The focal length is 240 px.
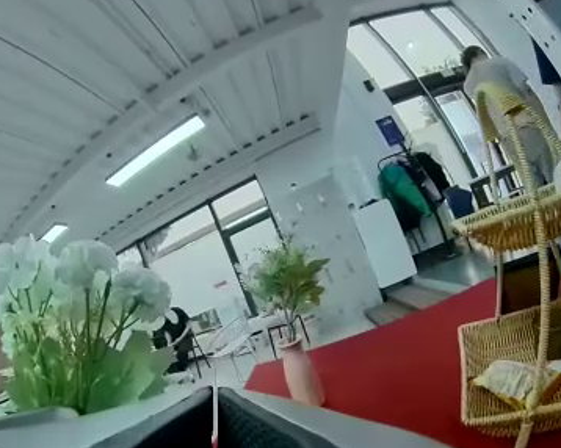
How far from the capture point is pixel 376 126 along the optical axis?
3708mm

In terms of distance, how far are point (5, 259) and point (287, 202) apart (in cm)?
309.1

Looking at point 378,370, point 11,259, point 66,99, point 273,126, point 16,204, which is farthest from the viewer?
point 273,126

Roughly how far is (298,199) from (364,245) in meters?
0.987

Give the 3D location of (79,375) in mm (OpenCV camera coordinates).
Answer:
(-125, 93, 94)

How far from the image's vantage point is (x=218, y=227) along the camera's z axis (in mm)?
3794

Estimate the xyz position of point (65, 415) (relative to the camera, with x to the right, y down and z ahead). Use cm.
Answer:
(-11.4, 10.3, 6.7)

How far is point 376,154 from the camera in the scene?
11.864ft

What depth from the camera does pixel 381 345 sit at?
50.5 centimetres

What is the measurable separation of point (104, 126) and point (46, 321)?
2.548m

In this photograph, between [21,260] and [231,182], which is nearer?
[21,260]

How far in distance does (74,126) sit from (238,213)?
2.626 m

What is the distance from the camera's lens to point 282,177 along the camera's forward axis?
12.140ft

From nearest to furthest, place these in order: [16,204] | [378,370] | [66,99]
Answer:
1. [378,370]
2. [66,99]
3. [16,204]

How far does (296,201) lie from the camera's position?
3.145 m

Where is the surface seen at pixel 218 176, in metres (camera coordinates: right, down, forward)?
(-0.944, -0.774, 3.682)

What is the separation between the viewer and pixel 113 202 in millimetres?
3049

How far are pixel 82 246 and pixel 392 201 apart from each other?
358.5cm

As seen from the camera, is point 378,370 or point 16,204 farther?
point 16,204

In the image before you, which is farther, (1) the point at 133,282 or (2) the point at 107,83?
(2) the point at 107,83

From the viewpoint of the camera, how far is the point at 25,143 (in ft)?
4.530

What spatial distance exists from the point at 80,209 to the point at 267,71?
3.010 m

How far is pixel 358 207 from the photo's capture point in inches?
129.80
